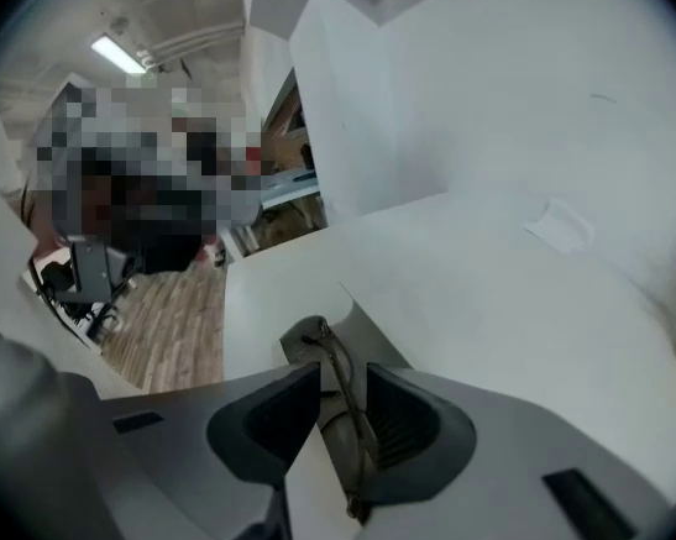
i need the depth for the spot at (339, 391)
Measure in cm.
Answer: 13.8
Estimate how far from the lens the spot at (365, 241) is. Measure in cm.
Answer: 32.0
Does the spot at (282, 111) lie beyond 82 centimetres of the camera? Return a boolean.
Answer: True
how much farther is the spot at (179, 339) compared to the spot at (307, 305)
Measure in cm.
Answer: 120.5
Can you see whether the spot at (478, 354) or the spot at (270, 267) is farther from the camera?
Answer: spot at (270, 267)
